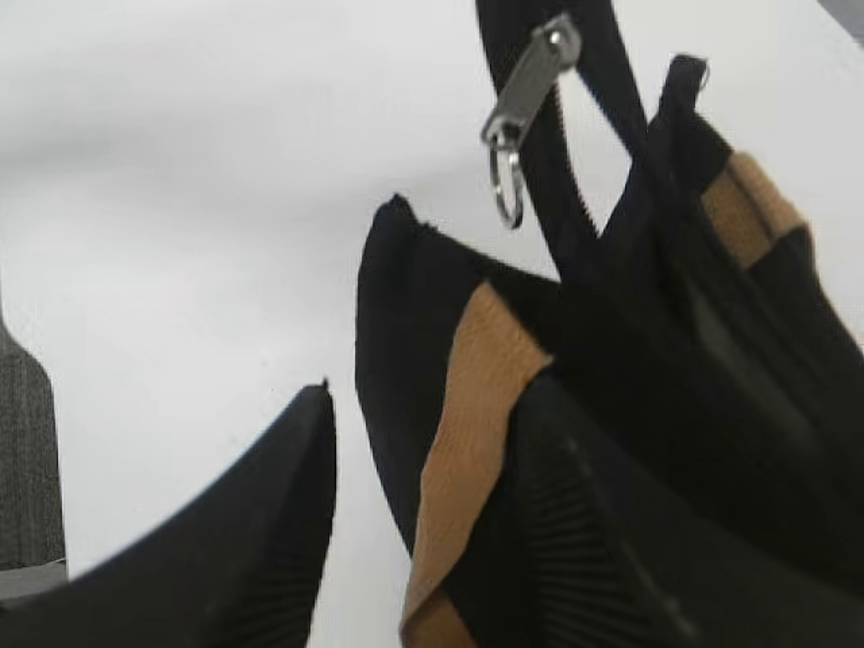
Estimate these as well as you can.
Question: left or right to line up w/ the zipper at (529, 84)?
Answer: right

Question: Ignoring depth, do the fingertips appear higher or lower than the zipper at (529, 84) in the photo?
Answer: lower

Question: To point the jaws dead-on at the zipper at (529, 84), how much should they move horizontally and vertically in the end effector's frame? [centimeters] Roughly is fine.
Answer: right by 2 centimeters and up by 6 centimeters

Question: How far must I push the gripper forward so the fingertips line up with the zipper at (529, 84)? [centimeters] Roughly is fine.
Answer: ~5 centimeters

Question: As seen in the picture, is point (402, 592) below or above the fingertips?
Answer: below

